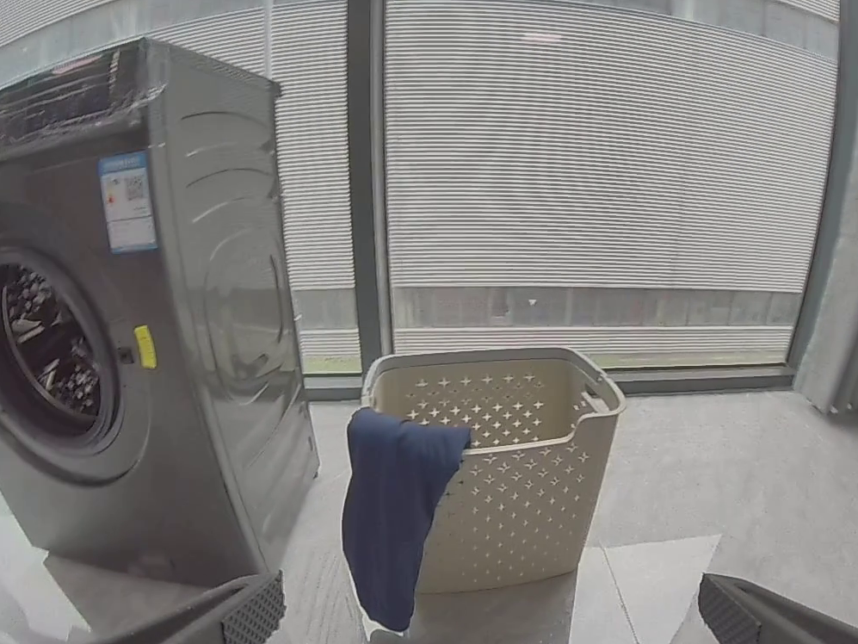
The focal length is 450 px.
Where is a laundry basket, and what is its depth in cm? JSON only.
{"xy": [515, 513], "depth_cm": 64.5}
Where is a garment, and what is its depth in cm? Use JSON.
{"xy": [406, 467], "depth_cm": 53.2}
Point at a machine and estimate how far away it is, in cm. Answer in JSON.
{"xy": [102, 315], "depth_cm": 46.8}
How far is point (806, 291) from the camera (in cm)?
135.8
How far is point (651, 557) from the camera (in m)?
0.78
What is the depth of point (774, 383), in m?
1.41
